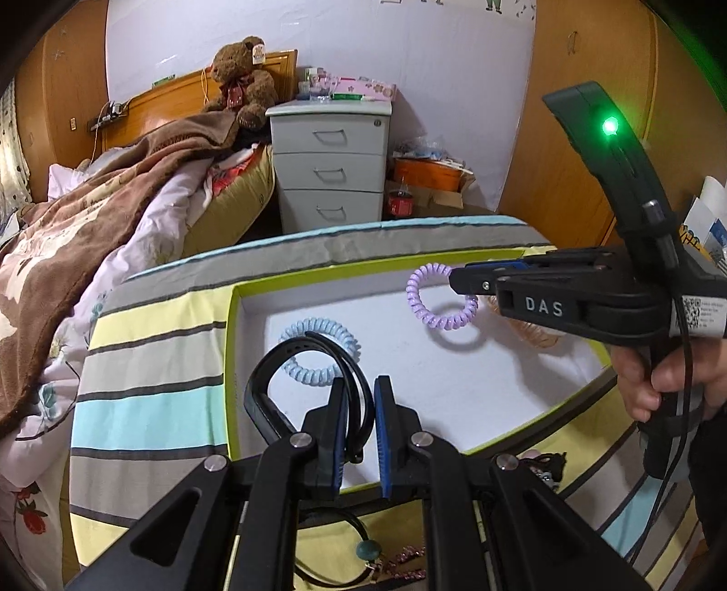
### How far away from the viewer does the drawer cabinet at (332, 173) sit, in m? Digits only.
0.862

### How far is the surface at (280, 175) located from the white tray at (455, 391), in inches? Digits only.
37.0

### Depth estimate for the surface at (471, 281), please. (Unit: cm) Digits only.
16.6

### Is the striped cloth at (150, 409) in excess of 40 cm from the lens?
No

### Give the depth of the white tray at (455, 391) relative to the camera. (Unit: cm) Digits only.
17.8

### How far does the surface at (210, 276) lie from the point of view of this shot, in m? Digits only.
0.249

